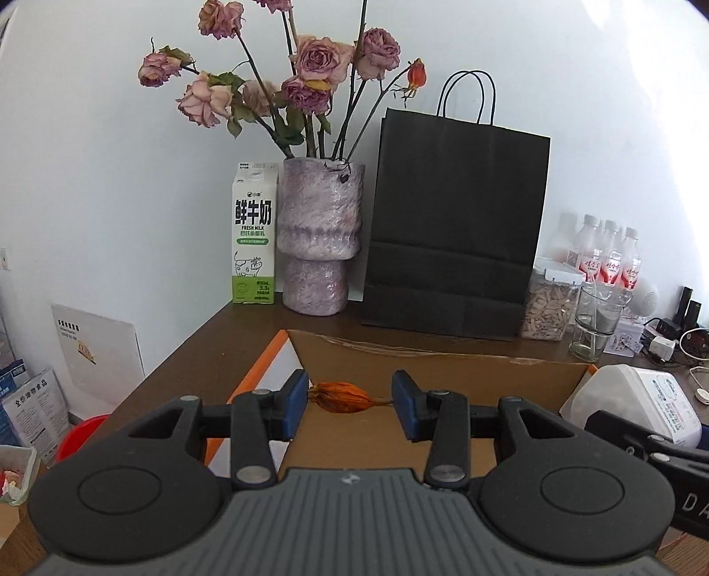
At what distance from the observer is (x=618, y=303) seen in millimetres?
507

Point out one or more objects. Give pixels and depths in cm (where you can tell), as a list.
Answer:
- dried orange flower bud (341, 398)
- black paper bag (457, 222): 45.4 cm
- open cardboard box (426, 355): 30.2 cm

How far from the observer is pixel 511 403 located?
0.09m

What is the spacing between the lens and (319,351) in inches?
12.42

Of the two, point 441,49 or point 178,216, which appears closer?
point 441,49

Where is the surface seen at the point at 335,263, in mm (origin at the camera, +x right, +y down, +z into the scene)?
(-25, -50, 505)

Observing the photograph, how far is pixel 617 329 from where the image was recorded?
0.45 meters

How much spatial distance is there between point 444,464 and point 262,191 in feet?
1.62

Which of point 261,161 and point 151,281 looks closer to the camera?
point 261,161

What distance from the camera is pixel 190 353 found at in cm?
38.1

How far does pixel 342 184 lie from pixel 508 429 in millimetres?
424

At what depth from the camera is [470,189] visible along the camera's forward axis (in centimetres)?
43.8

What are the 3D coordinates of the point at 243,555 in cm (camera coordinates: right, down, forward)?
(-1.6, 3.9, 3.6)

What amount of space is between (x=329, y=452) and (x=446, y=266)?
12.57 inches

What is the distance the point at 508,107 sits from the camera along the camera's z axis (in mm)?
472

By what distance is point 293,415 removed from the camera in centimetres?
10.6

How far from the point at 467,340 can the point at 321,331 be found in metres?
0.23

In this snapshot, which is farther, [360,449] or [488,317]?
[488,317]
